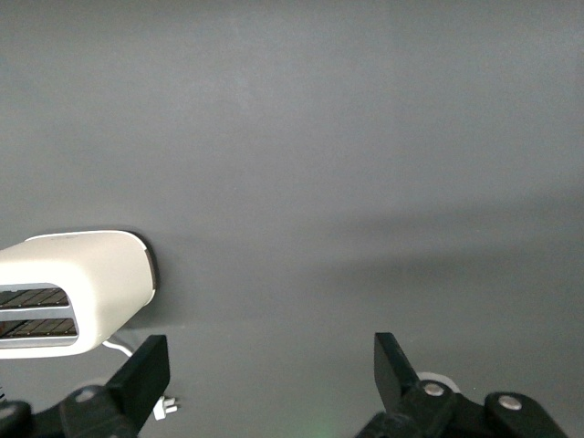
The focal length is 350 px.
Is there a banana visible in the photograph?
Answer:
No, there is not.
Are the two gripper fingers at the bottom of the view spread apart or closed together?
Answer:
Spread apart
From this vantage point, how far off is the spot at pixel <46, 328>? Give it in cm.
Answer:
46.9 cm
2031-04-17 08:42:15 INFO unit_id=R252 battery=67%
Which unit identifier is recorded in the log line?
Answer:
R252
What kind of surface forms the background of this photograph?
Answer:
It is a plain, smooth grey surface.
